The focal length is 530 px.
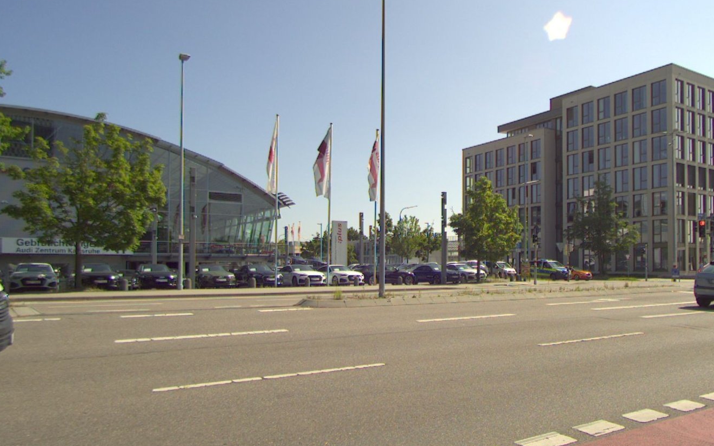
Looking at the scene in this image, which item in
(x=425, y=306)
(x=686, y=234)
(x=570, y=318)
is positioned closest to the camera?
(x=570, y=318)

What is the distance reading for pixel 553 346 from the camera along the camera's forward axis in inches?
329

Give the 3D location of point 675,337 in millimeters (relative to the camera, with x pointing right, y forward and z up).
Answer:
(5719, 9205, -1966)

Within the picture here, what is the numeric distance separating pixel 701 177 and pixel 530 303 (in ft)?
231

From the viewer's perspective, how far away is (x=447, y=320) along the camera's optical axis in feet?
37.5

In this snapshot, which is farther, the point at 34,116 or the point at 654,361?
the point at 34,116

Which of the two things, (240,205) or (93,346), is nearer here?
(93,346)

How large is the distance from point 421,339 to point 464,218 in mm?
26859

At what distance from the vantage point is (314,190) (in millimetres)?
28944

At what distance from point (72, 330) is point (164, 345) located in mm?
2424

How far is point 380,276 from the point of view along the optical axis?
1568 cm

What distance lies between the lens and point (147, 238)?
135 ft

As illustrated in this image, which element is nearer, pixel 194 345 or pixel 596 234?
pixel 194 345

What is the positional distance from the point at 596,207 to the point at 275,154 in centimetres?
4834

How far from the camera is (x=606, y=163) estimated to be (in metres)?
74.7

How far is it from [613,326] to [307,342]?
629 cm

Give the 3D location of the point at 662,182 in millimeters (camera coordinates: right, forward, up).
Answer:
(39625, 67597, 5014)

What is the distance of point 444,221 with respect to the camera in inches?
1384

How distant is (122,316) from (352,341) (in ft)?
17.7

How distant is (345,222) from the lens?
38025mm

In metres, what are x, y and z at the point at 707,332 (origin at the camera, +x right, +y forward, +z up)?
(6.67, 9.74, -2.01)

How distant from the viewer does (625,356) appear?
7.40 m

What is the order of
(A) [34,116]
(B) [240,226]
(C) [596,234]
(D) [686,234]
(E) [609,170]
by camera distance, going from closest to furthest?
1. (A) [34,116]
2. (B) [240,226]
3. (C) [596,234]
4. (D) [686,234]
5. (E) [609,170]
